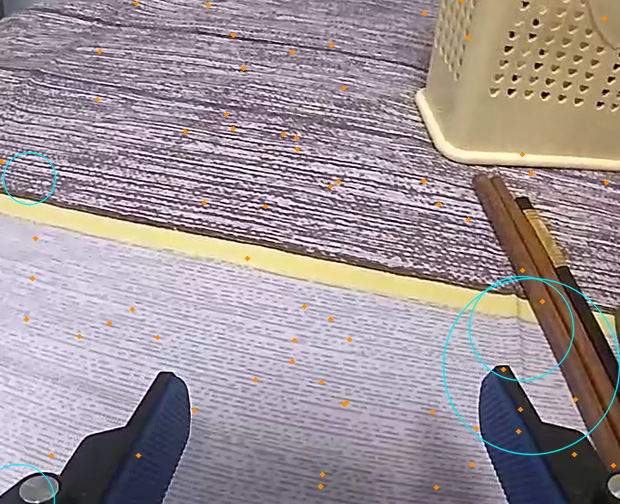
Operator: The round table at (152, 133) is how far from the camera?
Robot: 245 mm
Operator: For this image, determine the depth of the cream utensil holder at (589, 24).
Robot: 199 mm
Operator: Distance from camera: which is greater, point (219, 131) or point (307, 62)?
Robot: Point (307, 62)
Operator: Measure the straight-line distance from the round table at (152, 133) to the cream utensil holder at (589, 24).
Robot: 198 mm
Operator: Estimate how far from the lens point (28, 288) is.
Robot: 180 mm
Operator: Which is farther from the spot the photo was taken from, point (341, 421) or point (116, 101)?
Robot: Point (116, 101)
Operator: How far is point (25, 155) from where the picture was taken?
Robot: 229 mm
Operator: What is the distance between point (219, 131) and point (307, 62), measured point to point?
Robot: 84 mm
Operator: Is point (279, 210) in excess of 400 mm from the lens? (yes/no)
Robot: No
